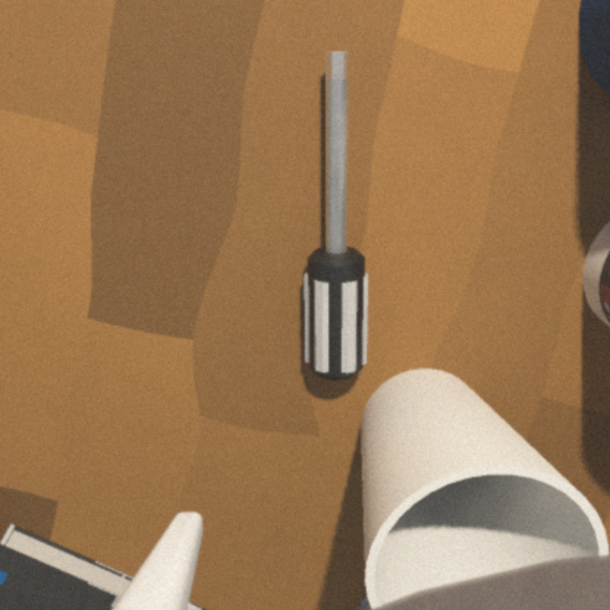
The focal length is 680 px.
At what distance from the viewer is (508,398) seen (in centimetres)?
31.5

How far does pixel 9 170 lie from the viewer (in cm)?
27.0

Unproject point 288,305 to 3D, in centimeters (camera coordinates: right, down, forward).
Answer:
(-0.7, 0.0, 29.5)

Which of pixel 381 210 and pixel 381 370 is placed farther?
pixel 381 370

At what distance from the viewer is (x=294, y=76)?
0.868 ft

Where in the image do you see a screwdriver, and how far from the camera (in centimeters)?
(336, 261), 26.6 centimeters

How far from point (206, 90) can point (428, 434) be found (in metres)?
0.155

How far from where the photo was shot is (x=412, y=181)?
11.04 inches

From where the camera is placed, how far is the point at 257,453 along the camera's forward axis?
317 millimetres

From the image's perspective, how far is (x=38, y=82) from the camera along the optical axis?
26.0cm

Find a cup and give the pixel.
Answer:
(465,516)

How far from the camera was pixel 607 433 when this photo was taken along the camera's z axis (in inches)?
12.74

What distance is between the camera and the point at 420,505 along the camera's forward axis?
0.302 metres

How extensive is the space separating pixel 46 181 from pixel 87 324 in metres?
0.063

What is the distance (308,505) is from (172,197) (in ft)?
0.520

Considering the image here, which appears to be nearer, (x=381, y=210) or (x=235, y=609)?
(x=381, y=210)

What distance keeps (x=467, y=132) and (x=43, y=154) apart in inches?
6.68

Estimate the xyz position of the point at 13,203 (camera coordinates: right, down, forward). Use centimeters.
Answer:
(-11.8, -4.1, 27.4)
